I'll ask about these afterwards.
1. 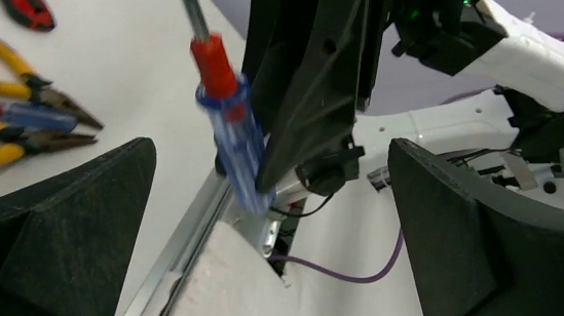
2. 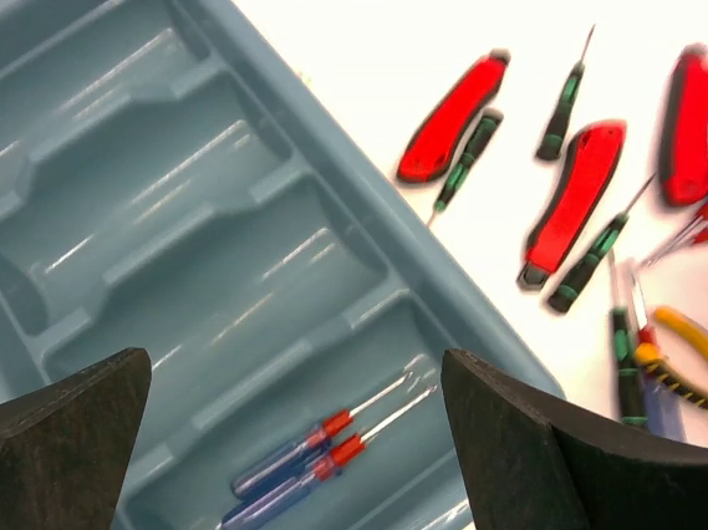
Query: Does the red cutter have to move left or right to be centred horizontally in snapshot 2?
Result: left
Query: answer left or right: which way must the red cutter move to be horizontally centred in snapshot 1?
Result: right
